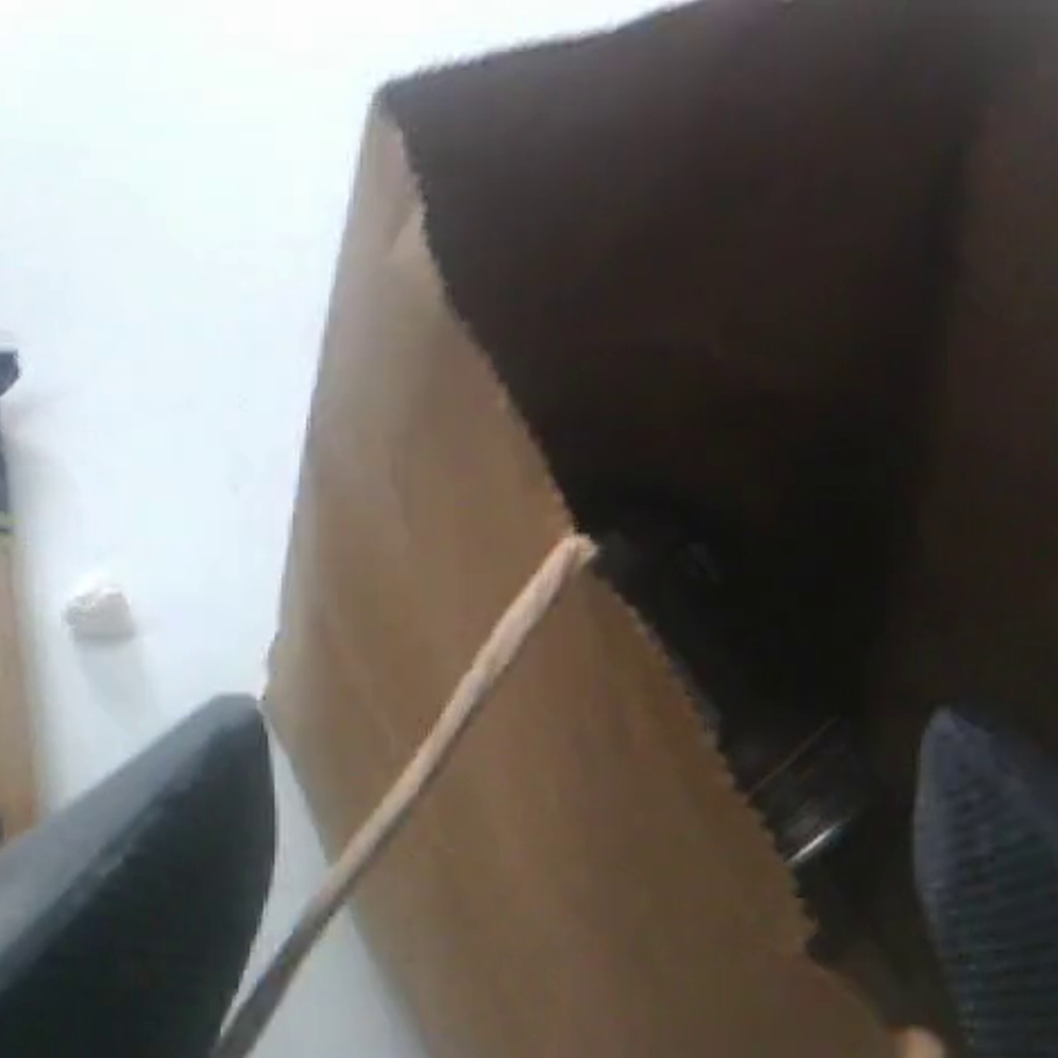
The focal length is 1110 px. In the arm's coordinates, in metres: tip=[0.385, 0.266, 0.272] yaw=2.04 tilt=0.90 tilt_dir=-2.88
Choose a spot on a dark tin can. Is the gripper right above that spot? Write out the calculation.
Dark tin can: at (813, 795)
Where the gripper would land: (354, 1009)
Error right in the picture ≈ 0.015 m
Error up in the picture ≈ -0.005 m (measured in the arm's xy plane; from this camera angle, the point appears above the landing spot)
Picture right, in the arm's axes = (cos(yaw), sin(yaw)) = (cos(2.04), sin(2.04)) = (-0.452, 0.892)
Picture up, in the arm's axes = (-sin(yaw), cos(yaw)) = (-0.892, -0.452)
Move = error right × picture right + error up × picture up = 0.015 × (-0.452, 0.892) + (-0.005) × (-0.892, -0.452) = (-0.002, 0.016) m
Target = tip + move = (0.385, 0.266) + (-0.002, 0.016) = (0.383, 0.282) m
Length of the move = √((-0.002)² + 0.016²) = 0.016 m
Lined up (within 0.02 m)? 0.016 < 0.02, so yes
